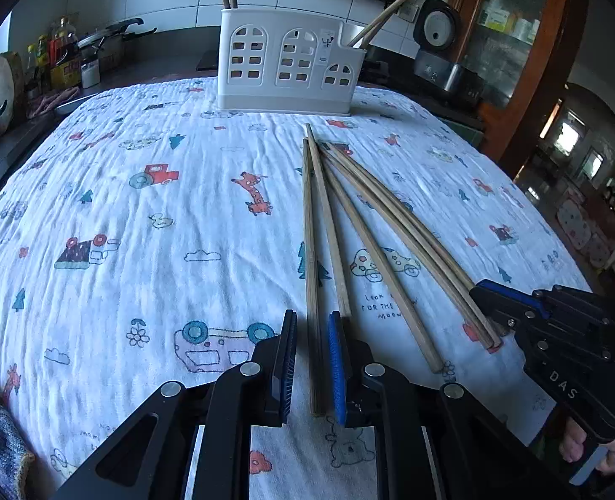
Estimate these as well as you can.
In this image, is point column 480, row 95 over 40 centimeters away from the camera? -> Yes.
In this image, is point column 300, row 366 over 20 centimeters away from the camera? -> No.
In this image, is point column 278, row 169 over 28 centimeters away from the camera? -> No.
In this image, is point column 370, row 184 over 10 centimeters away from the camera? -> Yes.
